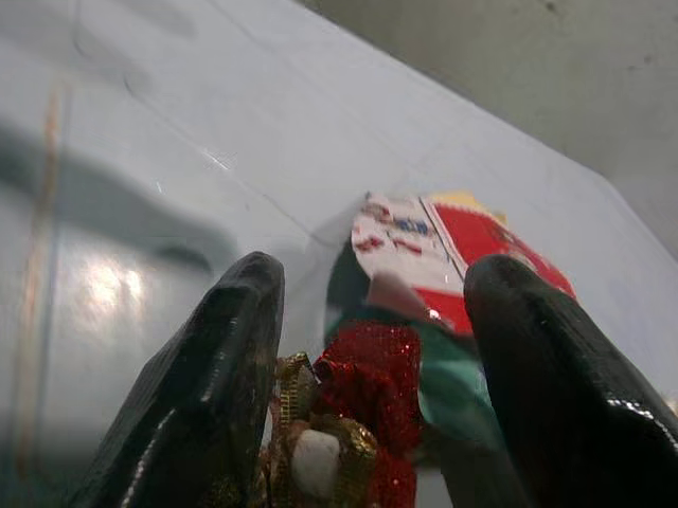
Query: Is the surface at <451, 372> more remote from the camera than the glittery red wrapper at <366, 386>?
A) Yes
B) No
Result: A
Query: Is the surface at <285, 68> more remote from the camera than the surface at <179, 107>?
A) No
B) Yes
Result: B
Query: Is the surface at <435, 310> more remote from the camera than the surface at <537, 215>?
A) Yes
B) No
Result: B
Query: Is the surface at <228, 143> more remote from the camera than the surface at <189, 234>?
A) No
B) Yes
Result: B
Query: distance the glittery red wrapper at <366, 386> and the surface at <189, 234>
A) 26 cm
B) 7 cm
C) 4 cm
D) 14 cm
Result: B
Query: The surface at <179, 107> and the surface at <228, 143>: distance?
A) 12 cm
B) 2 cm
C) 7 cm
D) 4 cm
Result: B
